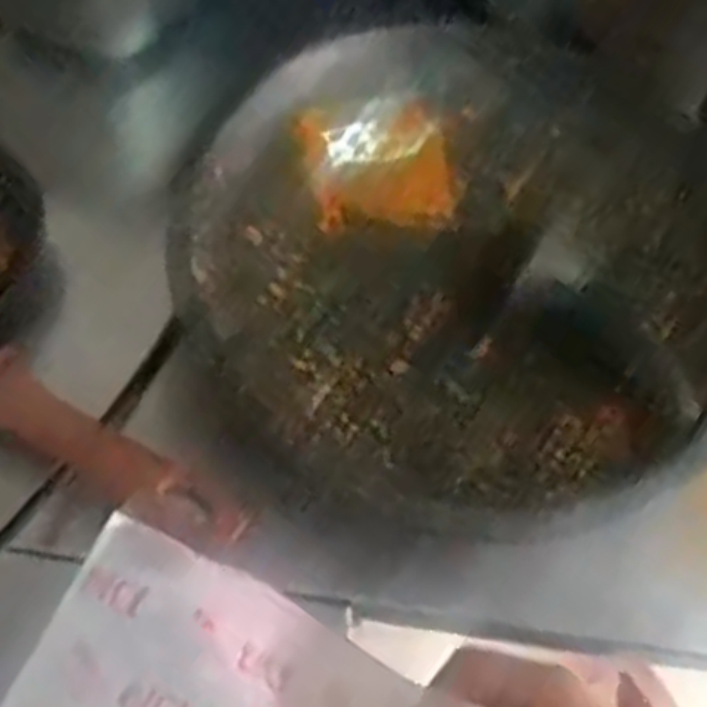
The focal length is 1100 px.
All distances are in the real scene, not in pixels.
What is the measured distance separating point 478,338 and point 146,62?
32.8 centimetres

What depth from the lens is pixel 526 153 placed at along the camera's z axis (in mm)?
715

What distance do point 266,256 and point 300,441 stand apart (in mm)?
122

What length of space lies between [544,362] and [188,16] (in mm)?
360

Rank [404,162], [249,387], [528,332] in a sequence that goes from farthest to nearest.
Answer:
1. [404,162]
2. [528,332]
3. [249,387]

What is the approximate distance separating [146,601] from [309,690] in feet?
0.348

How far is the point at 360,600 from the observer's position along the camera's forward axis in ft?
1.983

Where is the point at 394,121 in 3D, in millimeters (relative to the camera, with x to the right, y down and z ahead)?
(27, -150, 708)

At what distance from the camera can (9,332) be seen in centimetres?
67.4

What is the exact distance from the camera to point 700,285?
25.50 inches

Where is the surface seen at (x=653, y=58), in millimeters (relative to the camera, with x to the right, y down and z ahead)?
(203, -200, 739)

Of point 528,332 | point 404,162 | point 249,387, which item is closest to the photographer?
point 249,387

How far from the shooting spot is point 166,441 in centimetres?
59.0

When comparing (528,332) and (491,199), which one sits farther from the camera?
(491,199)

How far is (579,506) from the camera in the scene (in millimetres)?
571

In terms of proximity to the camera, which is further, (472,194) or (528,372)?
(472,194)

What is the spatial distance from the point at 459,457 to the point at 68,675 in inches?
9.23

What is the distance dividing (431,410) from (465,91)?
229 mm

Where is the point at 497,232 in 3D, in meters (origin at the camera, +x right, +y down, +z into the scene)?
(0.092, -0.077, 0.701)

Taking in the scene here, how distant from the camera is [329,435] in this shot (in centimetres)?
58.5

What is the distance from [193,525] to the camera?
588 millimetres

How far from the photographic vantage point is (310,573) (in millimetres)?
597
